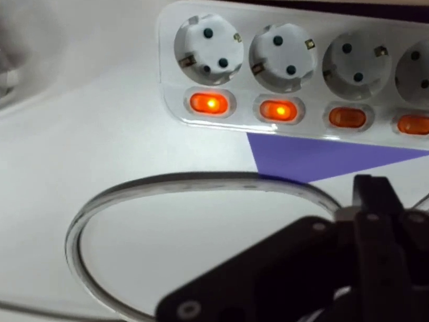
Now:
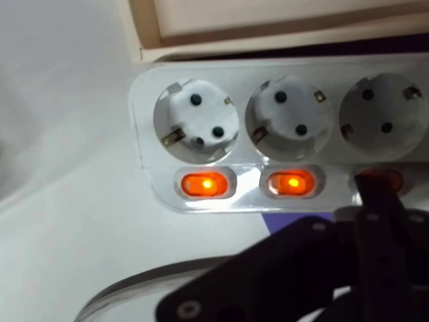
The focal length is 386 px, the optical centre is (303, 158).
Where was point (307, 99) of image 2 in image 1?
[299, 45]
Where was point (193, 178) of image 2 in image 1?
[200, 96]
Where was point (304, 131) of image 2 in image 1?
[293, 71]
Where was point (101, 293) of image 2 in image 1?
[106, 191]
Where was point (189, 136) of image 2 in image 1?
[198, 63]
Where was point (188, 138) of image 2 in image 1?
[198, 64]
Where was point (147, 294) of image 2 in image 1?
[147, 195]
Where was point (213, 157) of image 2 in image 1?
[218, 82]
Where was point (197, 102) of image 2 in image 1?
[209, 35]
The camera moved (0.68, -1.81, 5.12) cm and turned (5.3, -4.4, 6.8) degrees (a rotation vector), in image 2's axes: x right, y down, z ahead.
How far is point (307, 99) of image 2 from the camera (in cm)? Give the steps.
In image 1: (299, 45)
Lens distortion: small
Corrected for the turn = (299, 45) rotated by (-5.3, 4.4, -6.8) degrees = (317, 82)
Parallax in y = 82 − 99 = -17 px
Pixels from centre = 82 − 158 = -76 px
Depth = (focal length × move down − pixels from centre × move ahead) / parallax = (386 × (-1.81) − (-76) × 5.12) / (-17) = (-698.66 − (-389.12)) / (-17) = -309.54 / (-17) = 18.2 cm
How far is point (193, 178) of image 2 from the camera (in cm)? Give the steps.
In image 1: (200, 96)
Lens distortion: small
Corrected for the turn = (200, 96) rotated by (-5.3, 4.4, -6.8) degrees = (228, 143)
Parallax in x = 228 − 193 = 35 px
Pixels from centre = 228 − 303 = -75 px
Depth = (focal length × move right − pixels from centre × move ahead) / parallax = (386 × 0.68 − (-75) × 5.12) / 35 = (262.48 − (-384)) / 35 = 646.48 / 35 = 18.5 cm
